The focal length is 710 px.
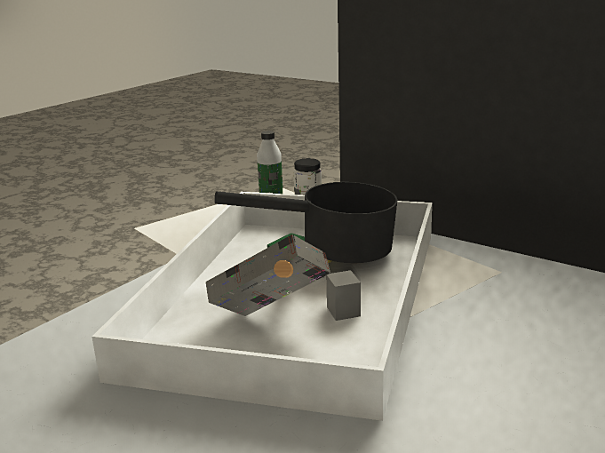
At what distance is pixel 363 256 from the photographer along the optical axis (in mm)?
1256

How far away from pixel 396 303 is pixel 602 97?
0.600 m

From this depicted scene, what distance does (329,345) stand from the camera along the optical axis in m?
1.053

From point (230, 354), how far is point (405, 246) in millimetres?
567

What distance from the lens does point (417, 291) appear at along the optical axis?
120.9 centimetres

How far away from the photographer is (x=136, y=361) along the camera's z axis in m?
0.959

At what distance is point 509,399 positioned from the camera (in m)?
0.921

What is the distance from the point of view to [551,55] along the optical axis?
1.398 metres

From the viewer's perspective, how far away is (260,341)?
107.2 centimetres

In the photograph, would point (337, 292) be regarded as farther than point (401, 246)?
No

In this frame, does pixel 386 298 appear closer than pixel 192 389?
No

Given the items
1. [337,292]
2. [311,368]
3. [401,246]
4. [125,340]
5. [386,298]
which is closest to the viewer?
[311,368]

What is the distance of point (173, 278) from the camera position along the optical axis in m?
1.186

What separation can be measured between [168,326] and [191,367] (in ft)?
0.656

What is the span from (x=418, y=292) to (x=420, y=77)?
0.588m

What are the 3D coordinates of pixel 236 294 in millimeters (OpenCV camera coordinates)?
(-100, 103, 1074)

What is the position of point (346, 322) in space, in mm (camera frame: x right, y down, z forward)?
(70, 152, 1114)
